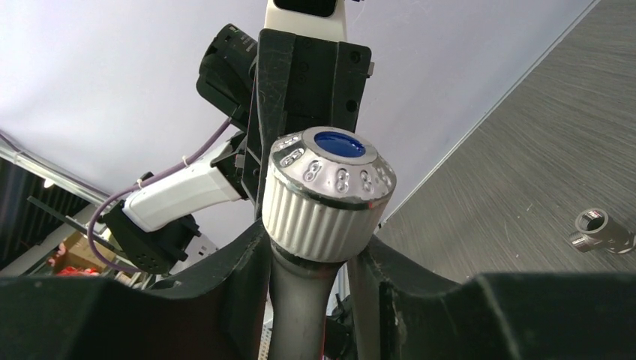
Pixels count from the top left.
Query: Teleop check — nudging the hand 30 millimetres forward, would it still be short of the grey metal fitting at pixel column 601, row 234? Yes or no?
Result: Yes
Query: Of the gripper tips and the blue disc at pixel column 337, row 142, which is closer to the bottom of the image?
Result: The gripper tips
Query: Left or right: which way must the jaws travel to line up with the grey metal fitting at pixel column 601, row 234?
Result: right
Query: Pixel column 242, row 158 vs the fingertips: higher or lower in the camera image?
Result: Higher
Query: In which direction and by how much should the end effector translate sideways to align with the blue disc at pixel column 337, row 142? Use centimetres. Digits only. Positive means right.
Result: +1.1
